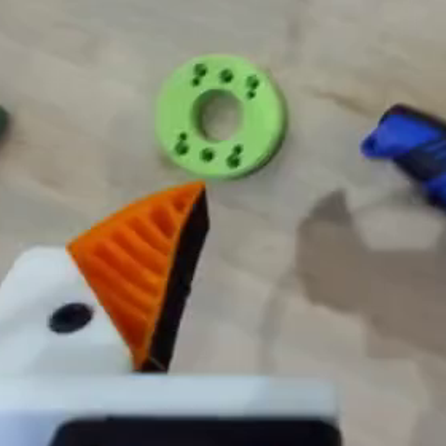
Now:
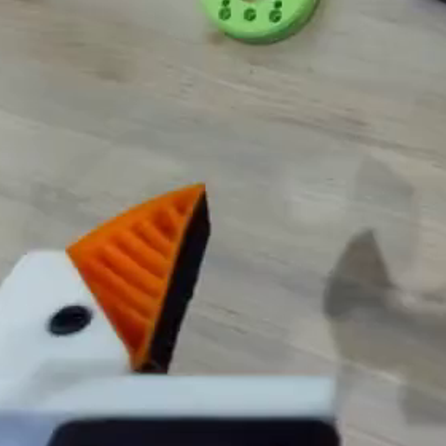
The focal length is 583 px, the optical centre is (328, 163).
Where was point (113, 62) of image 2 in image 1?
[55, 170]
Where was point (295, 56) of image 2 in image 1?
[249, 198]
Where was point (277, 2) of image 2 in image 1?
[238, 146]
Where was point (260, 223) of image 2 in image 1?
[194, 368]
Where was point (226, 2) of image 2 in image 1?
[183, 136]
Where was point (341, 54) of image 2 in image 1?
[296, 205]
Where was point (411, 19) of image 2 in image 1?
[371, 181]
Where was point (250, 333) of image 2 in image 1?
out of view
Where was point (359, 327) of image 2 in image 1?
out of view
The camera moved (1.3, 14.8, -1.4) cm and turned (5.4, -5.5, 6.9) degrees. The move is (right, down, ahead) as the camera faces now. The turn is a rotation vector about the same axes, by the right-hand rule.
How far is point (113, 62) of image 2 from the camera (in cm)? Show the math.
Same point in image 1: (55, 170)
Lens distortion: small
Without the rotation = (55, 170) rotated by (-5.4, 5.5, -6.9) degrees = (124, 252)
Parallax in y = 252 - 62 = 190 px
Pixels from centre = 252 - 163 = 89 px
Depth = (focal length * move down - pixels from centre * move ahead) / parallax = (583 * 14.8 - 89 * (-1.4)) / 190 = (8628.4 - (-124.6)) / 190 = 8753 / 190 = 46.1 cm
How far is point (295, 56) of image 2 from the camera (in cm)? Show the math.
Same point in image 1: (249, 198)
Lens distortion: small
Without the rotation = (249, 198) rotated by (-5.4, 5.5, -6.9) degrees = (313, 259)
Parallax in y = 259 - 56 = 203 px
Pixels from centre = 259 - 163 = 96 px
Depth = (focal length * move down - pixels from centre * move ahead) / parallax = (583 * 14.8 - 96 * (-1.4)) / 203 = (8628.4 - (-134.4)) / 203 = 8762.8 / 203 = 43.2 cm
